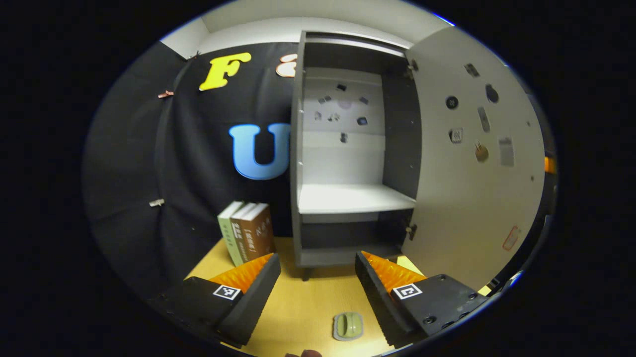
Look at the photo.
Does the spot at pixel (277, 294) or the spot at pixel (326, 154) sit farther from the camera? Tell me briefly. The spot at pixel (326, 154), I'd say.
Distance of the spot at pixel (266, 103) from the lens? Tell me briefly. It's about 68.6cm away.
camera distance: the spot at pixel (441, 250) less than the spot at pixel (317, 73)? Yes
am i right that the spot at pixel (311, 180) is further from camera than the spot at pixel (397, 171) Yes
need distance the spot at pixel (397, 171) to the spot at pixel (317, 73)
Tell me briefly. ~59.4cm
I need the actual distance from the spot at pixel (266, 103) to the spot at pixel (441, 250), not the on-screen one. Tell me briefly. Roughly 94.3cm.
Distance between the spot at pixel (311, 180) and the spot at pixel (326, 154) please
Tell me briefly. Just about 13.7cm.
